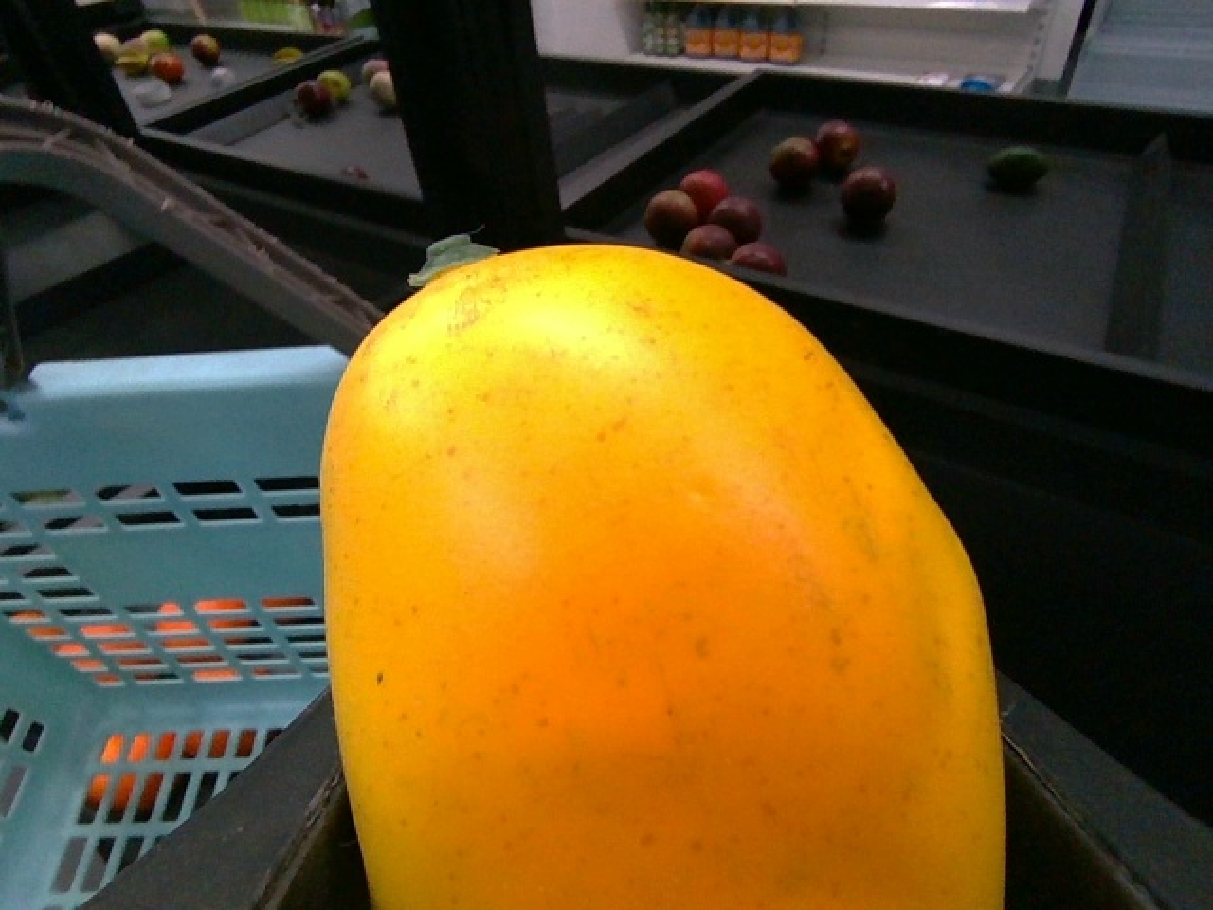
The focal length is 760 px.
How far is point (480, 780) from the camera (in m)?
0.058
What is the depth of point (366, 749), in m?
0.064
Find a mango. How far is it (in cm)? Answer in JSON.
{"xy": [647, 605], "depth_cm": 6.0}
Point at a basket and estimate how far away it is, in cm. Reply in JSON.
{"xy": [171, 455], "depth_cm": 25.2}
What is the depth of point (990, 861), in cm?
6.7
